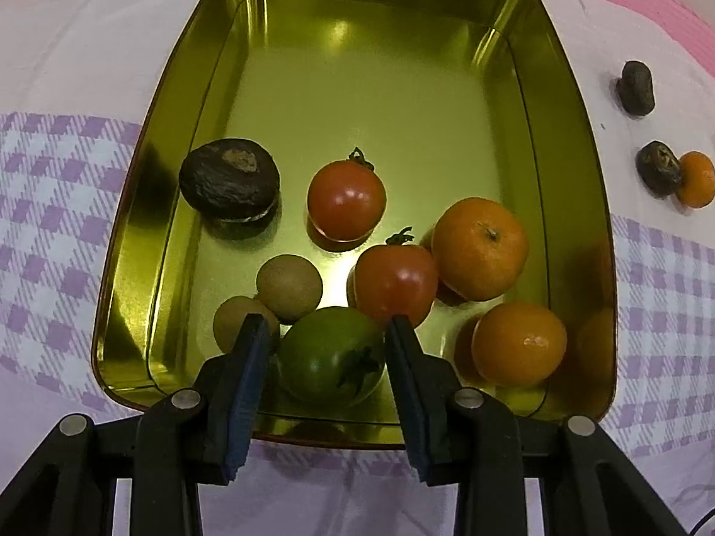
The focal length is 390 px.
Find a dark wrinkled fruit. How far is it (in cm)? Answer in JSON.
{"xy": [229, 177], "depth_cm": 14.0}
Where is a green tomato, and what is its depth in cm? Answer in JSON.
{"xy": [331, 353], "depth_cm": 11.0}
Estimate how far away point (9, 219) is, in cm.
15.5
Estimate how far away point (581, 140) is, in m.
0.139
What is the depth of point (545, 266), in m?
0.163
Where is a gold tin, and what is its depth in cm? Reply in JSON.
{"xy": [569, 101], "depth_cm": 14.7}
